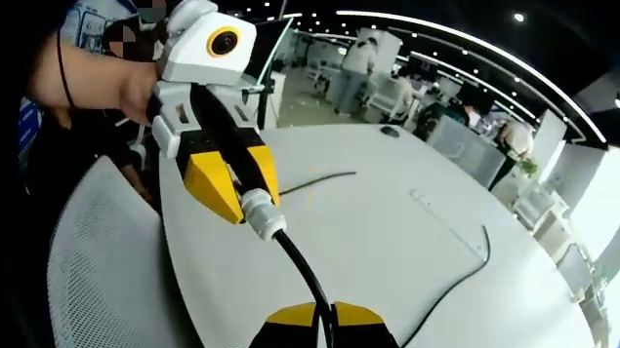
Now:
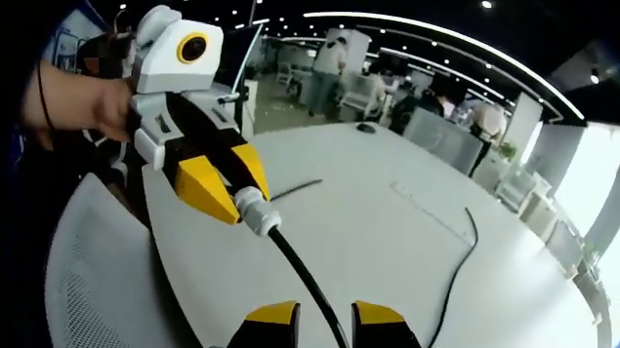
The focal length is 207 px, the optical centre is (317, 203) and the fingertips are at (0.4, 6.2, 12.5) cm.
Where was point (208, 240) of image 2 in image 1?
[217, 233]
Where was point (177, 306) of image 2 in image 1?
[180, 299]
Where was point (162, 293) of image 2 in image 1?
[167, 284]
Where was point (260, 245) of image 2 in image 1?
[268, 243]
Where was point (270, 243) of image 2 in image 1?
[276, 245]
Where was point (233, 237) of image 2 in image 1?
[242, 234]
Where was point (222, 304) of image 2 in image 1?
[225, 301]
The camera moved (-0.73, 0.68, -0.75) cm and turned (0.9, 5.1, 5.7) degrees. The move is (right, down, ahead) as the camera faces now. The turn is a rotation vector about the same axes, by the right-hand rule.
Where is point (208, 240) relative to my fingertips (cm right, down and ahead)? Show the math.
Match in image 1: (217, 233)
Lens distortion: too large to triangulate
Estimated depth ≈ 30.6 cm
Right of the camera ≈ -18.2 cm
Down from the camera ≈ 6.1 cm
From the fingertips = (right, down, depth) − fingertips = (-18.2, 6.1, 30.6) − (0.4, 6.2, 12.5) = (-18.6, -0.1, 18.1) cm
Between the fingers? no
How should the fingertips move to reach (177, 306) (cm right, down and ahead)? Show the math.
Match in image 1: (180, 299)
Lens distortion: too large to triangulate
Estimated depth ≈ 21.6 cm
Right of the camera ≈ -19.9 cm
Down from the camera ≈ 14.6 cm
From the fingertips = (right, down, depth) − fingertips = (-19.9, 14.6, 21.6) − (0.4, 6.2, 12.5) = (-20.3, 8.4, 9.1) cm
Between the fingers? no
